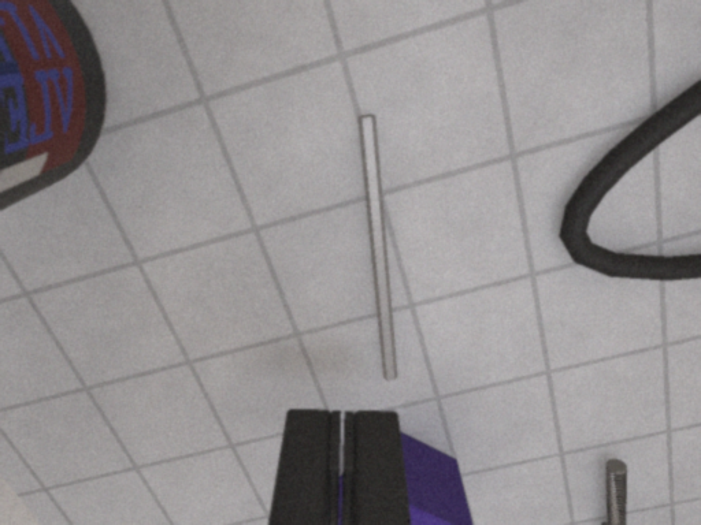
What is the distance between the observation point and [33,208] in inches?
5.01

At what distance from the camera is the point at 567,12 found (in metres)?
0.109

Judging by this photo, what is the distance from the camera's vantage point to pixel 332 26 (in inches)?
4.34

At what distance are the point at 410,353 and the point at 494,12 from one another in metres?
0.089

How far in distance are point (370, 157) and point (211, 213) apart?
0.140 feet

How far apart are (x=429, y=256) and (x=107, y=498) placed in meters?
0.135

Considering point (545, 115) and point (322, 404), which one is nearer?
point (545, 115)

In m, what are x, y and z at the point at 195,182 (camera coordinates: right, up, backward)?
(-0.038, 0.020, -0.125)

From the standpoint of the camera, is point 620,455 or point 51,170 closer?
point 51,170

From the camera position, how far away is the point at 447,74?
114 millimetres

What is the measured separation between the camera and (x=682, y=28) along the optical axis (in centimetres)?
11.1

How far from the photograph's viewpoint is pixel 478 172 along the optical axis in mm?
124

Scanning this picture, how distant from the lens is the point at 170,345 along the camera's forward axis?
0.144 meters

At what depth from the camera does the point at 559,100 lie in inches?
4.60

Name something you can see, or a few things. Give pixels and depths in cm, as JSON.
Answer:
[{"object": "block", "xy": [430, 486], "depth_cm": 14.3}, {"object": "bolt", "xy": [616, 492], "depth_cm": 15.8}]

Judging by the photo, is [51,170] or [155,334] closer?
[51,170]

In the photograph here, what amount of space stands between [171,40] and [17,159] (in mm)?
44

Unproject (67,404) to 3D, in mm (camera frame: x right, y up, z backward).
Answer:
(-85, -43, -153)
